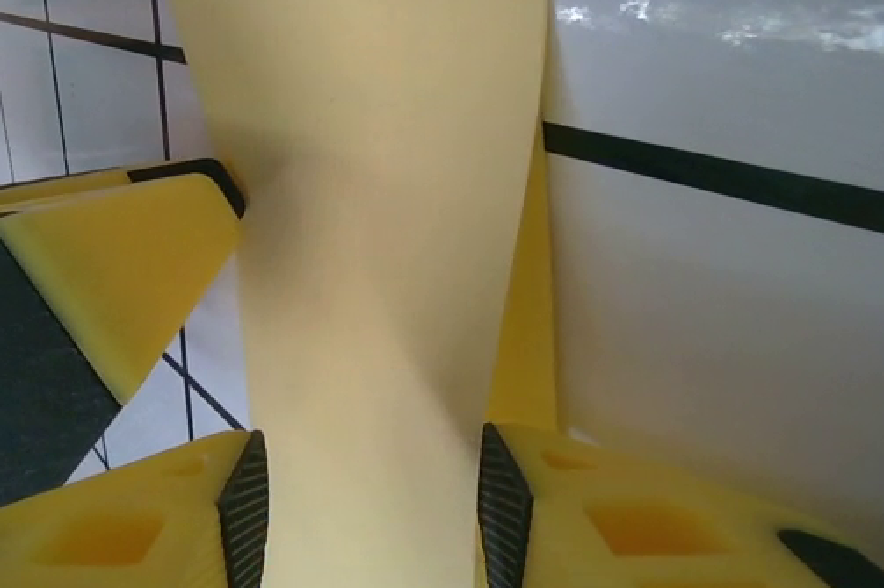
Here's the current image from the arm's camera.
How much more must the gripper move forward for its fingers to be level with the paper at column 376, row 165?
44 mm more.
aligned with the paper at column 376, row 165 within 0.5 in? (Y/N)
N.
